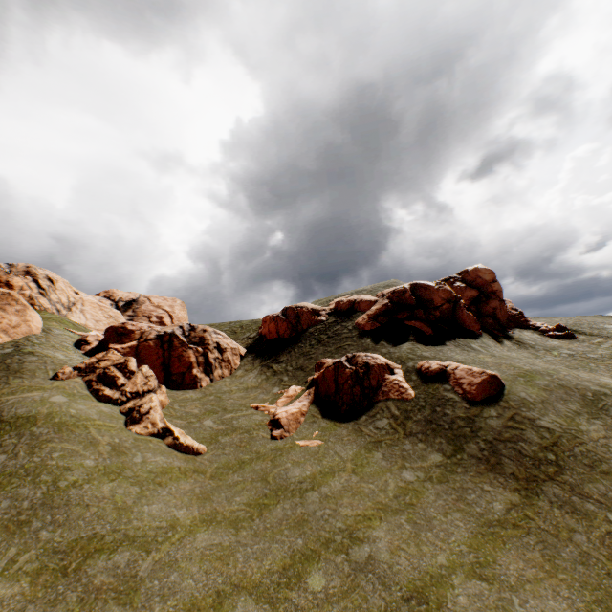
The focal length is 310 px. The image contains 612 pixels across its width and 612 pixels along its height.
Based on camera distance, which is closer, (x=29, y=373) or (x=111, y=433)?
(x=111, y=433)

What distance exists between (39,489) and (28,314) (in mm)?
20863

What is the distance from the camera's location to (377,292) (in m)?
34.4

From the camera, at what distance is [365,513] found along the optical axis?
1264 centimetres

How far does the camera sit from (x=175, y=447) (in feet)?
54.2

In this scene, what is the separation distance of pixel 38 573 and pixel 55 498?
2664mm

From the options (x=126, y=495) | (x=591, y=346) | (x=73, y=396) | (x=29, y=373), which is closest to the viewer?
(x=126, y=495)

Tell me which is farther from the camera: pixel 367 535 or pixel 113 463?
pixel 113 463

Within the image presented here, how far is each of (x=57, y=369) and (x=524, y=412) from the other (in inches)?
1129

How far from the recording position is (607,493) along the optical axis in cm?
1237

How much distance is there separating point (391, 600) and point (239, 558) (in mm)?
5141

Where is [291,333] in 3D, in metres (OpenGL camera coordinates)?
(-1.62, -2.98, -33.41)

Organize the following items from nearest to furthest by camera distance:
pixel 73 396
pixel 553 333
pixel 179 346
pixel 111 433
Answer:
pixel 111 433
pixel 73 396
pixel 179 346
pixel 553 333

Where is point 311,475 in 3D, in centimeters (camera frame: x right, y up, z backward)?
(26, -832, -1499)

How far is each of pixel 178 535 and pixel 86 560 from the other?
277cm

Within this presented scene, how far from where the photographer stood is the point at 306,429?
63.0 ft

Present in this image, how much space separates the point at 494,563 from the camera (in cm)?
1038

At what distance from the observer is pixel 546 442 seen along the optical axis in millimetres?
14914

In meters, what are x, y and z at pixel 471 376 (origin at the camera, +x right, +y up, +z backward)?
(10.37, -4.39, -19.12)

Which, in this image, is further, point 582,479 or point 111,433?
point 111,433

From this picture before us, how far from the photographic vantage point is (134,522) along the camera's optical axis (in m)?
11.5

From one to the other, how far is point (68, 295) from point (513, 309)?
2523 inches

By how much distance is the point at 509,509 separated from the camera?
12.4m
